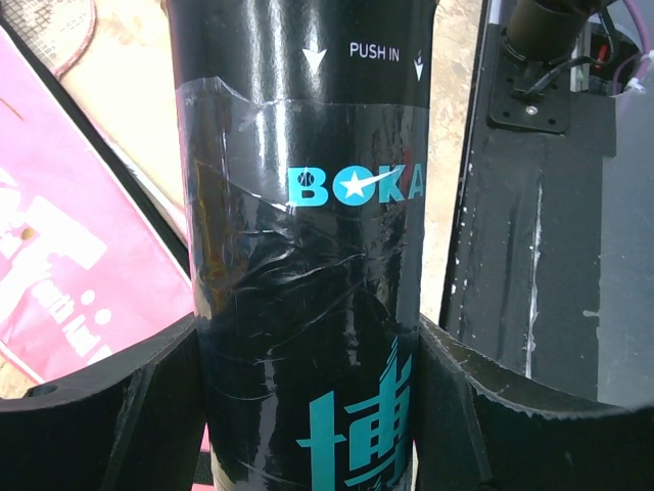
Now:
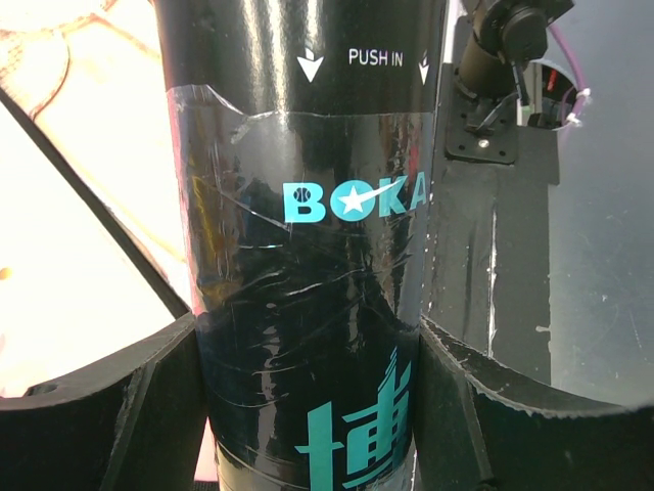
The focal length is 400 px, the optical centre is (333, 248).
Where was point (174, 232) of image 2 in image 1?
hidden
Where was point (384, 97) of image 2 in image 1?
moved
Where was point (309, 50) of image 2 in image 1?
moved
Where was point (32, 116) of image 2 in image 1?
[58, 75]
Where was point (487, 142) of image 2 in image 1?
[536, 109]
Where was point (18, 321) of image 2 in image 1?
[40, 282]
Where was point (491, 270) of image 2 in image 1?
[534, 248]
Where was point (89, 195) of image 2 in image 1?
[112, 157]
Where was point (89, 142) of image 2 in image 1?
[114, 104]
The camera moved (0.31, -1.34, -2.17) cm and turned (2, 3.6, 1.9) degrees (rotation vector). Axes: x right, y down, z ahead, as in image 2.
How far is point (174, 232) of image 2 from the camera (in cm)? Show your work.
Match in image 1: hidden, so can't triangulate
Depth by eye ≈ 37.4 cm
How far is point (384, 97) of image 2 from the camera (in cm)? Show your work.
Match in image 1: it moved, so can't triangulate
Depth by eye ≈ 7.5 cm
